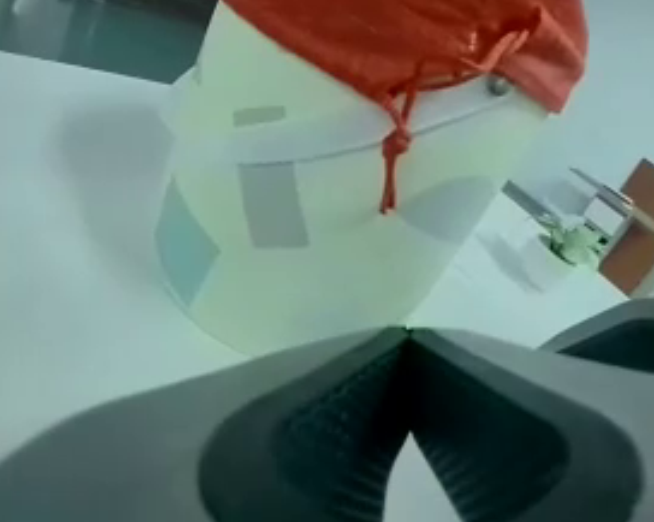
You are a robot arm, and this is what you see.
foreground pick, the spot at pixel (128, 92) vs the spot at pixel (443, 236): the spot at pixel (443, 236)
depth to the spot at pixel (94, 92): 28.0 cm
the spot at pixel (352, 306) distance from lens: 15.5 cm
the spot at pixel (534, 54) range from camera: 8.5 cm
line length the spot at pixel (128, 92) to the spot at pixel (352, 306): 30.0 cm
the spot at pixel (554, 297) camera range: 34.4 cm
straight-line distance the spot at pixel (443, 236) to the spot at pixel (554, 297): 28.4 cm
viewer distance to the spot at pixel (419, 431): 11.3 cm
